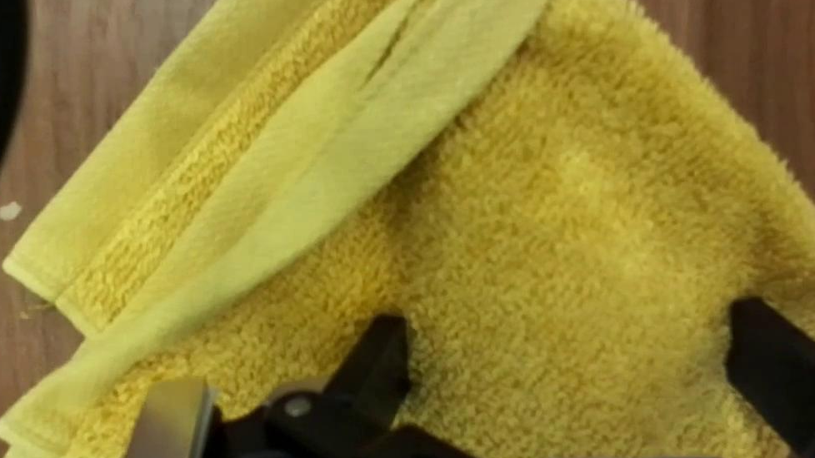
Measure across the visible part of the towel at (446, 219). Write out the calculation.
True size: about 19.3 cm
Opposite edges: (4, 262), (800, 185)
Size in pixels = sqrt((800 - 4)^2 + (262 - 185)^2) = 800 px
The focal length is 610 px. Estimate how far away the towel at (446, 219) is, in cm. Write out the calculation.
Distance from the camera = focal length * true size / size in pixels = 610 * 19.3 / 800 = 14.7 cm
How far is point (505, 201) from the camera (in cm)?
14.6
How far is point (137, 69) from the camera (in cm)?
15.1
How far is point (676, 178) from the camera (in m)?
0.150
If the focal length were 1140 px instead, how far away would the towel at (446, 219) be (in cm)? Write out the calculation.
Distance from the camera = focal length * true size / size in pixels = 1140 * 19.3 / 800 = 27.5 cm
